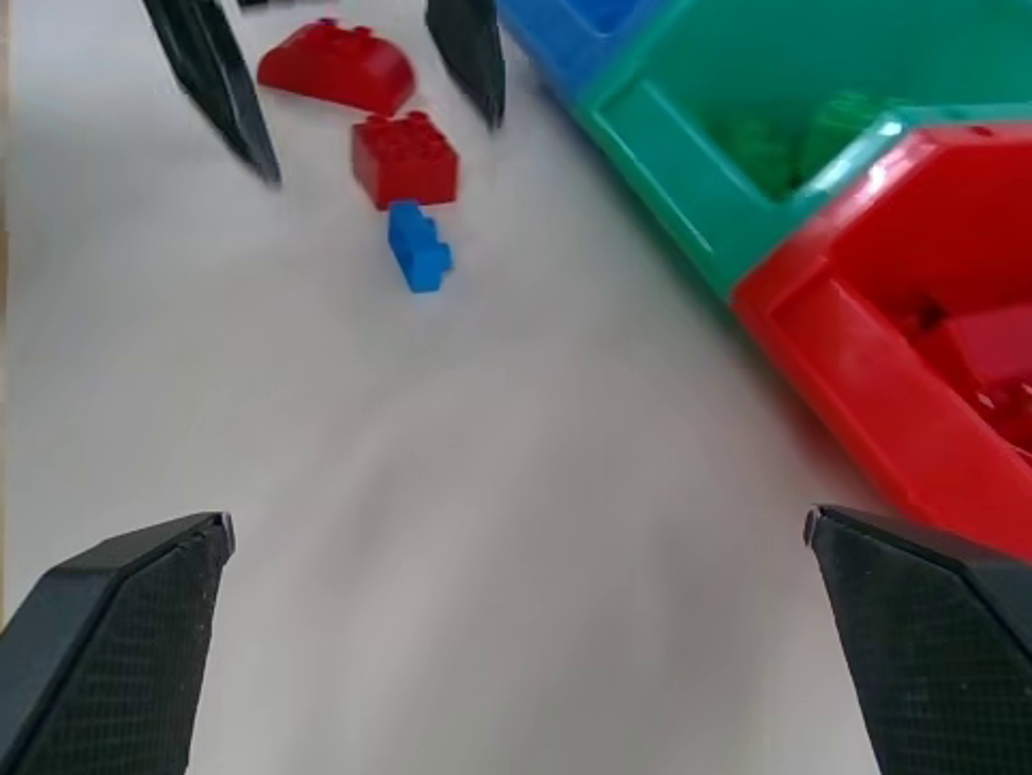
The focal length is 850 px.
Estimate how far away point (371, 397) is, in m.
0.240
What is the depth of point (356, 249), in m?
0.287
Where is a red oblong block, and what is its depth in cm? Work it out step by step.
Pixel: (337, 58)
Edge pixels: (275, 47), (416, 82)
Size in pixels = √((416 - 275)² + (82 - 47)²) = 145 px
Real size ≈ 6.0 cm
Depth = focal length × real size / size in pixels = 850 × 6.0 / 145 = 35.2 cm
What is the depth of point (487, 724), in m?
0.175
